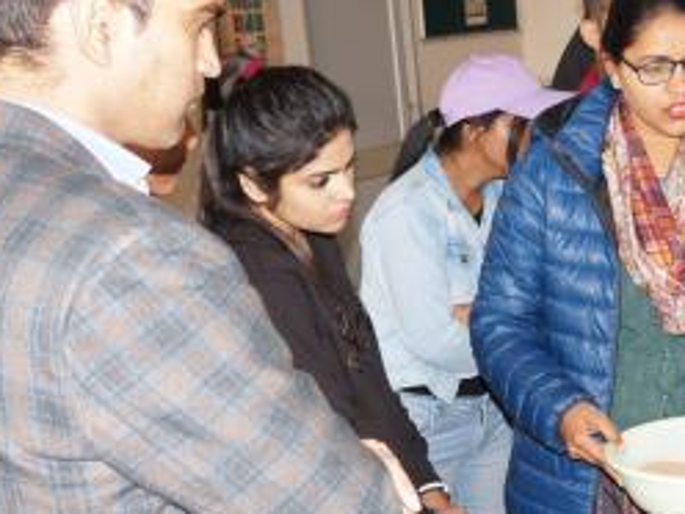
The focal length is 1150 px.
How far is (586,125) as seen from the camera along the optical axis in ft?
5.03

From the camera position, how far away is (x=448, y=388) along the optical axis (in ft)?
6.60

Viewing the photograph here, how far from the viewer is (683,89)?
147 cm

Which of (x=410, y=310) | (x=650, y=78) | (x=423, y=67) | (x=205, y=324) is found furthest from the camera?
(x=423, y=67)

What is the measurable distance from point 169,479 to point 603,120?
0.94m

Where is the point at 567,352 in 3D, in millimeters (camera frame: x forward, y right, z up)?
(1519, 301, -127)

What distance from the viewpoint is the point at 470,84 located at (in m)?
1.99

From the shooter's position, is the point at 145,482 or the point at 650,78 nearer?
the point at 145,482

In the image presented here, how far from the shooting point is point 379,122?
5.01m

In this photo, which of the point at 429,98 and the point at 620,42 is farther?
the point at 429,98

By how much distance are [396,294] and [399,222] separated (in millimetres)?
124

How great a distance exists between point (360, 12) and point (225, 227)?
11.5 feet

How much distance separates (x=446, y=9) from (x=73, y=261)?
15.9ft

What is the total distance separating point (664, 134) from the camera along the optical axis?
1.52 metres

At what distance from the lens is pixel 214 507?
0.80 meters

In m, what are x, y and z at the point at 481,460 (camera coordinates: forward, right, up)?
(2.11, 0.26, -0.38)

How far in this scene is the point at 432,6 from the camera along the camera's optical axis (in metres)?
5.34

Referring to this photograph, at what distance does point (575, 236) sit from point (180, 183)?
270 centimetres

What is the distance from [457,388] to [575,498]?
21.0 inches

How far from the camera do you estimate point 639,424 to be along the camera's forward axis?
1474 millimetres

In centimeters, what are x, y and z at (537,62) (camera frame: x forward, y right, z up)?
(602, 102, 102)

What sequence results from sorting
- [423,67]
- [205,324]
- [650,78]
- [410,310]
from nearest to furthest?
[205,324] < [650,78] < [410,310] < [423,67]

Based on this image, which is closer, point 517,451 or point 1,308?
point 1,308
